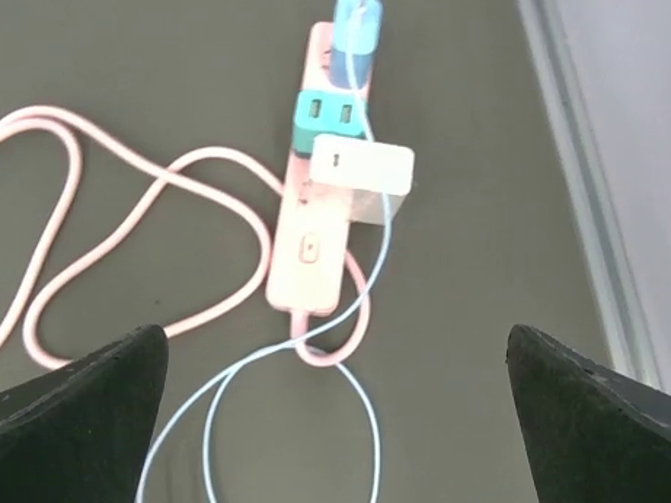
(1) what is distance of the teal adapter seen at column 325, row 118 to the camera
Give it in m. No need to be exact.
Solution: 0.33 m.
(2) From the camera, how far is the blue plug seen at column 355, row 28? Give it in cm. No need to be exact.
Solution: 35 cm.
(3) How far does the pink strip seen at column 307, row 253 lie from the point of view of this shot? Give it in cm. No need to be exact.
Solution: 36 cm.
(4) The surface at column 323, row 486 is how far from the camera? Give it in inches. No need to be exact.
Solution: 14 in.
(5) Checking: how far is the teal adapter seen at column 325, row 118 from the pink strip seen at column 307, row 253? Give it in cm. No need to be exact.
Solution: 8 cm.
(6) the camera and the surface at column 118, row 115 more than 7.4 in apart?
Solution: Yes.
